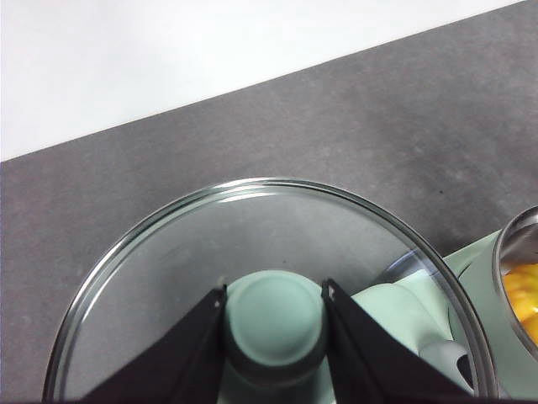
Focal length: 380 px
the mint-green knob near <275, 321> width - 2.7 cm
